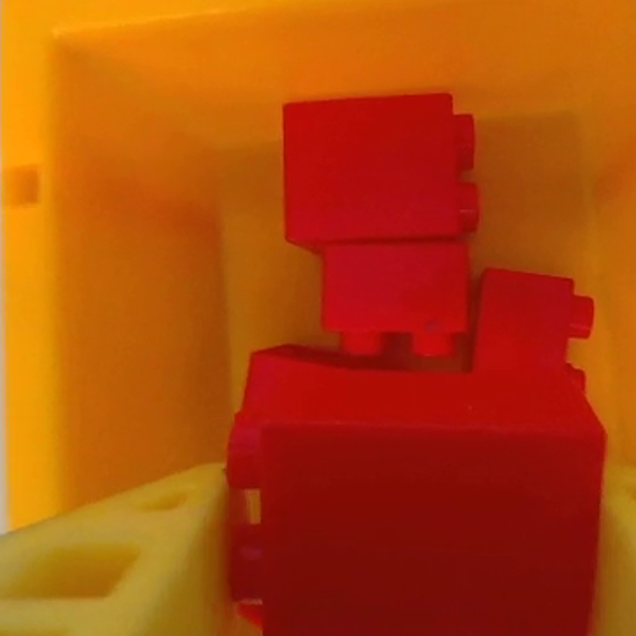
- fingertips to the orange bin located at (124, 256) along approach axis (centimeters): 5
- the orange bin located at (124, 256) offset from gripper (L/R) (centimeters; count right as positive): -5
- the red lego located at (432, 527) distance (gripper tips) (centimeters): 2
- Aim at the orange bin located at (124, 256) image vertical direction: up
